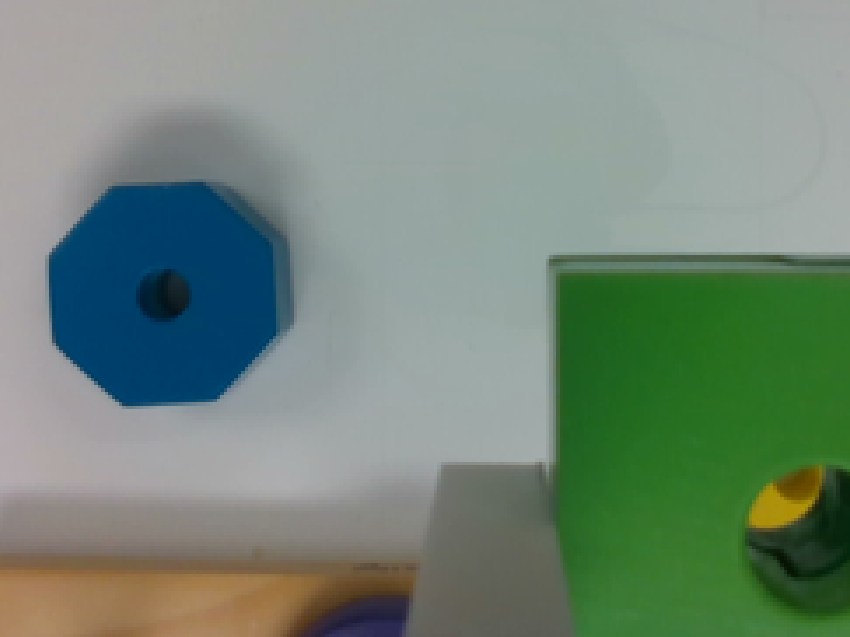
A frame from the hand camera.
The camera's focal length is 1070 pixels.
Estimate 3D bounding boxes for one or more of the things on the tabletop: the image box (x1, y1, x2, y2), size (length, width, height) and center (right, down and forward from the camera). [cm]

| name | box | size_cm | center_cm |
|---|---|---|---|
| blue octagonal block | [49, 182, 290, 406] | [7.1, 6.8, 2.8] | [-7.9, -1.2, 36.4] |

